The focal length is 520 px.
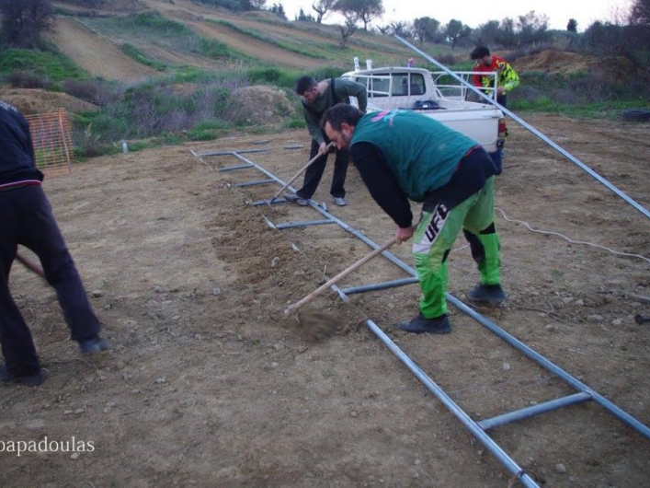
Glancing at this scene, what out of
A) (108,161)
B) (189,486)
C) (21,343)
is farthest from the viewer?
(108,161)

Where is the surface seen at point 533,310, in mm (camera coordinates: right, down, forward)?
(1578, 504, 3988)

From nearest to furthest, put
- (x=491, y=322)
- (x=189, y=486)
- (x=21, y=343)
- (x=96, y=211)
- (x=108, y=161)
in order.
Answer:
(x=189, y=486)
(x=21, y=343)
(x=491, y=322)
(x=96, y=211)
(x=108, y=161)

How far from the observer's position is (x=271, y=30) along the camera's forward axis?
42.5 metres

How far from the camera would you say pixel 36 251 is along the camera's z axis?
128 inches

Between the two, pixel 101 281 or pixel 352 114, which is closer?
pixel 352 114

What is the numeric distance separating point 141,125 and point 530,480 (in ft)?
44.9

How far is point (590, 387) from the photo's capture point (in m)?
3.09

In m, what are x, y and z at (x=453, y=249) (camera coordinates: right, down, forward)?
(1.28, 0.06, 5.24)

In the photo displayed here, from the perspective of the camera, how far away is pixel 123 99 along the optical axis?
16483 millimetres

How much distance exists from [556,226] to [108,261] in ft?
15.7

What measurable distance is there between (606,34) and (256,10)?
4598 cm

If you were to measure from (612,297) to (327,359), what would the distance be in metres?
2.35

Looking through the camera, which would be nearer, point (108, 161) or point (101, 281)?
point (101, 281)

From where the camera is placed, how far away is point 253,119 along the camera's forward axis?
15.2 m

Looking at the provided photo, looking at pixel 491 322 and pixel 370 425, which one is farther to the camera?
pixel 491 322

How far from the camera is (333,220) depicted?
6171 millimetres

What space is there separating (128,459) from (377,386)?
143 cm

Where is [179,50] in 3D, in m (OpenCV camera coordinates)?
(-8.98, -11.97, 31.85)

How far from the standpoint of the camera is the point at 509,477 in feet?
7.99

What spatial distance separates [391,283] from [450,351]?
3.36 feet

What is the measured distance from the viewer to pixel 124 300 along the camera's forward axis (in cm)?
437

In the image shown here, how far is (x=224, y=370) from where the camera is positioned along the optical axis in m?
3.37
